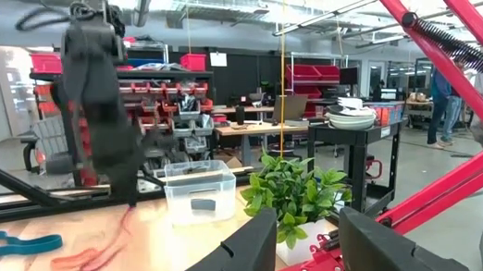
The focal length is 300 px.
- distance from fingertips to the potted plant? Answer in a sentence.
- The potted plant is located 28.7 centimeters from the end effector's fingertips.
